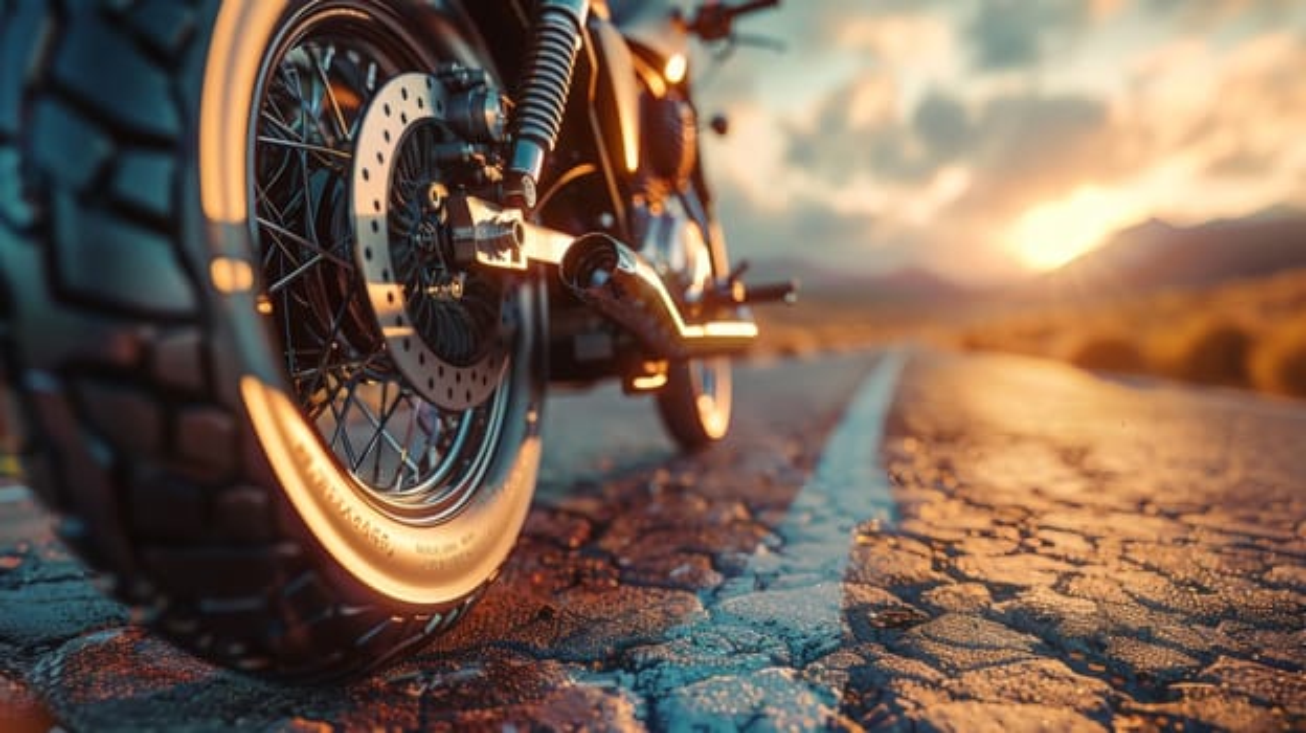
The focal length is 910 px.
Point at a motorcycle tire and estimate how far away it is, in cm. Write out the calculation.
Pixel: (697, 375)
Endpoints: (695, 451), (697, 193)
Apparent size = sqrt((697 - 695)**2 + (451 - 193)**2) = 258 px
Physical size ~ 49.6 cm
Depth = focal length * physical size / apparent size = 910 * 49.6 / 258 = 174.9 cm
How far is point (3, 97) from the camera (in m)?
0.61
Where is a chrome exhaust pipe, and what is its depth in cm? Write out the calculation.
Pixel: (643, 302)
Endpoints: (564, 254), (735, 352)
Apparent size = sqrt((735 - 564)**2 + (352 - 254)**2) = 197 px
Physical size ~ 24.6 cm
Depth = focal length * physical size / apparent size = 910 * 24.6 / 197 = 113.6 cm
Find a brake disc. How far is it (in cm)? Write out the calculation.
Pixel: (419, 258)
Endpoints: (386, 86), (457, 409)
Apparent size = sqrt((457 - 386)**2 + (409 - 86)**2) = 331 px
Physical size ~ 33.0 cm
Depth = focal length * physical size / apparent size = 910 * 33.0 / 331 = 90.7 cm
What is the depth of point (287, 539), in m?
0.67
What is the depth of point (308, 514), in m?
0.69
